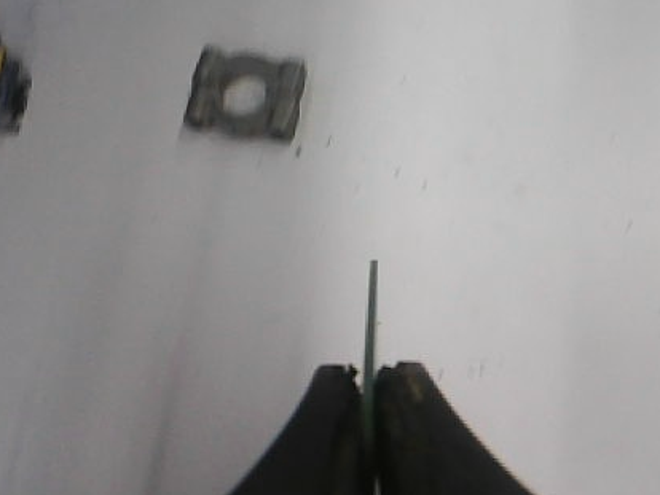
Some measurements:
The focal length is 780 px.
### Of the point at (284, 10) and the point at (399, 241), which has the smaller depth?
the point at (399, 241)

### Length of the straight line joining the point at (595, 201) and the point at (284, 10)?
18.6 centimeters

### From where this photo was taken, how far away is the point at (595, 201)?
34.2 centimeters

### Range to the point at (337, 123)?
37.6 centimeters

